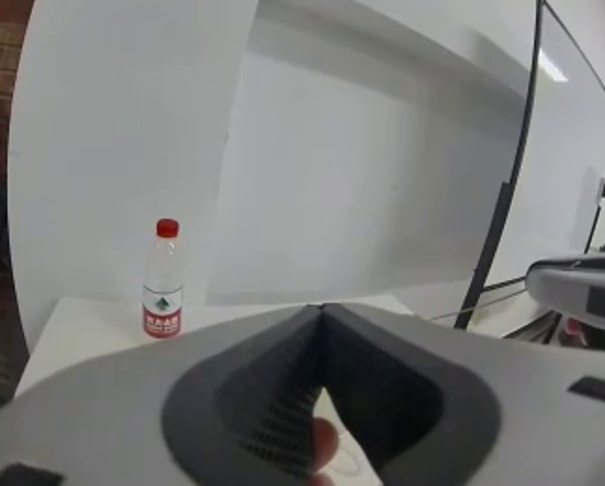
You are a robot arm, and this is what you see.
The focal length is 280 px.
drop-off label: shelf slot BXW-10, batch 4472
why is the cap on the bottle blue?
it's actually red, not blue.
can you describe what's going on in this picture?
a dark-padded gripper is in the foreground, pointing toward a white surface against a pale wall. a clear plastic drink container with a red cap stands on the left, and some fingertips show between the jaws. on the right there's a dark-framed glossy panel and part of another grey device.
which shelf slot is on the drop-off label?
it's slot BXW-10.
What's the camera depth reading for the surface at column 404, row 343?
about 8.2 cm
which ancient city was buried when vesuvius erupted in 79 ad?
pompeii
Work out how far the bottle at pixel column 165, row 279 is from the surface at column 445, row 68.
about 94.7 cm
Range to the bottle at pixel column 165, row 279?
about 39.4 cm
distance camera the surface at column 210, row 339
about 8.9 cm
